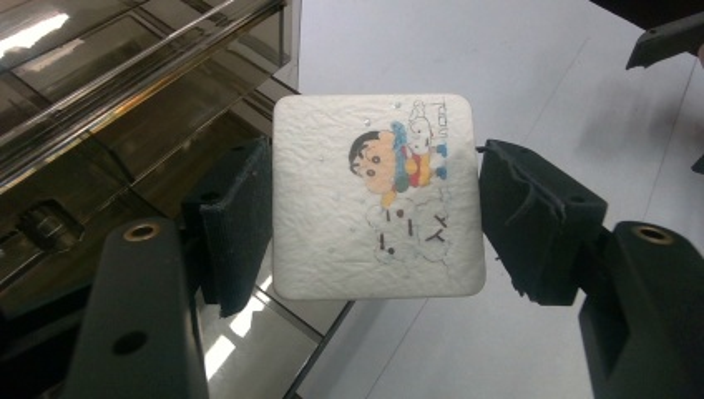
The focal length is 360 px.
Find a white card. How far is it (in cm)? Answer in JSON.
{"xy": [377, 195], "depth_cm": 10.8}
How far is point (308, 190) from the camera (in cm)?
10.8
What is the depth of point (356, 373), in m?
0.17
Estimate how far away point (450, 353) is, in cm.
17.9
